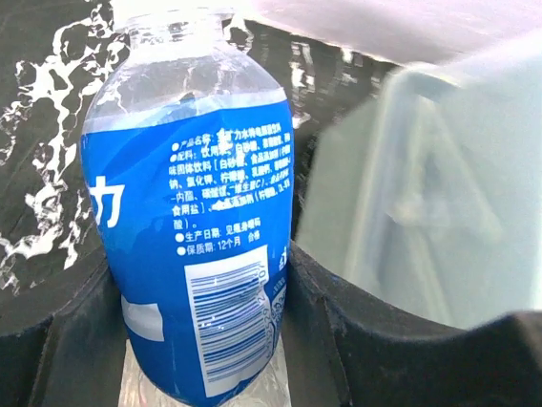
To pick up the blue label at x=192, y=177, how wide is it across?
It's about 4.5 cm across.
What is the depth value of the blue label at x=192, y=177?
The depth is 9.0 cm.
